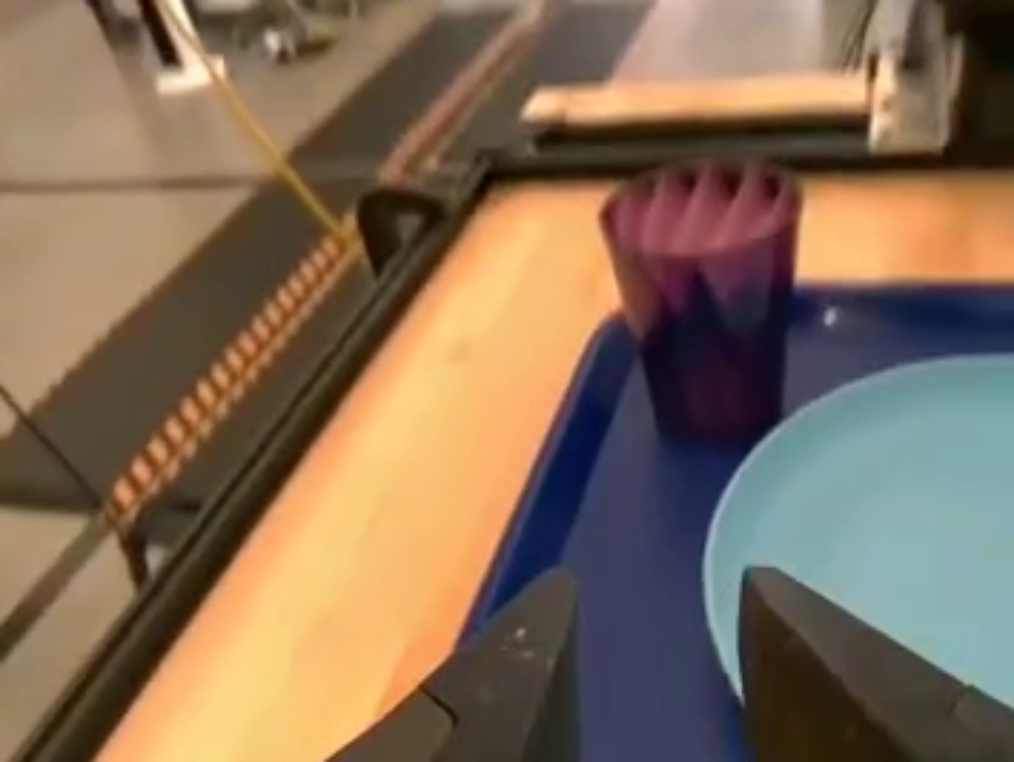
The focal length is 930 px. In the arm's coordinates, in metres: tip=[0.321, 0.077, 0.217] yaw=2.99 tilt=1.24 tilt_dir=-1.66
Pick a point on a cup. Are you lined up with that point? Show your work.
Cup: pixel (703, 302)
Where the gripper would land if lowered vertically: below the picture
Error right in the picture ~ 0.024 m
Error up in the picture ~ 0.279 m
Picture right, in the arm's axes = (cos(yaw), sin(yaw)) = (cos(2.99), sin(2.99)) = (-0.989, 0.151)
Picture up, in the arm's axes = (-sin(yaw), cos(yaw)) = (-0.151, -0.989)
Move = error right * picture right + error up * picture up = 0.024 * (-0.989, 0.151) + 0.279 * (-0.151, -0.989) = (-0.066, -0.272) m
Target = tip + move = (0.321, 0.077) + (-0.066, -0.272) = (0.255, -0.195) m
Distance to move = sqrt((-0.066)**2 + (-0.272)**2) = 0.280 m
Lined up (within 0.02 m)? 0.280 >= 0.02, so no
